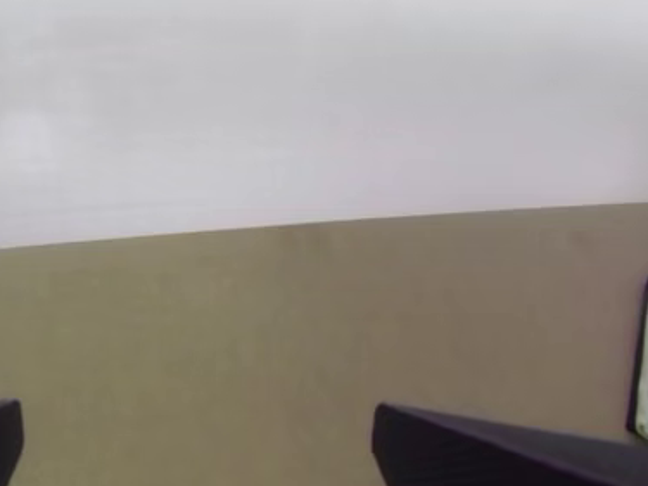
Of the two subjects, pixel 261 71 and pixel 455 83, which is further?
pixel 455 83

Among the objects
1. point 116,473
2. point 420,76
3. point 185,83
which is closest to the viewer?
point 116,473

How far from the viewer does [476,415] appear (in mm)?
443

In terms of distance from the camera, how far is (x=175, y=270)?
1.434 feet

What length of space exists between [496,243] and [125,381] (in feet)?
1.16

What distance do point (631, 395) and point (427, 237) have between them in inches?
9.75

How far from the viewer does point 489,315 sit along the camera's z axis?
0.50 meters

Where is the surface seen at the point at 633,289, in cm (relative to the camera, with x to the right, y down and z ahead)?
(33.3, 4.5, 57.4)

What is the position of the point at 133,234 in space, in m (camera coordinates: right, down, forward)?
(-0.198, -0.010, 0.603)

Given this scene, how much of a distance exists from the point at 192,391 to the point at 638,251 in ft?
1.66

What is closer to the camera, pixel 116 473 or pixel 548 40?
pixel 116 473

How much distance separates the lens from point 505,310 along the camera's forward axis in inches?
19.98

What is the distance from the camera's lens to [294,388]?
1.359 feet

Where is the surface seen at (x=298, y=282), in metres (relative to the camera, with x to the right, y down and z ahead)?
(-0.020, 0.031, 0.463)

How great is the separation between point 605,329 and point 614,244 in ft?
0.38

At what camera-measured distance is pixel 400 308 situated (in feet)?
1.56

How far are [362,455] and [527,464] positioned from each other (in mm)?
354

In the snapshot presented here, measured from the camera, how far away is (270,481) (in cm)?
37.2

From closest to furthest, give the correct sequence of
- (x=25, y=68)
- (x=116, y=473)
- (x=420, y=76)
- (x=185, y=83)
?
(x=116, y=473), (x=25, y=68), (x=185, y=83), (x=420, y=76)

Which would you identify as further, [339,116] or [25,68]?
[339,116]

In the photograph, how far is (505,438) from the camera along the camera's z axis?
7.8 cm

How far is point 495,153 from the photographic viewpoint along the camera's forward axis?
2.194ft

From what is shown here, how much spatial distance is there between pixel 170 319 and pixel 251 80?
0.21 metres
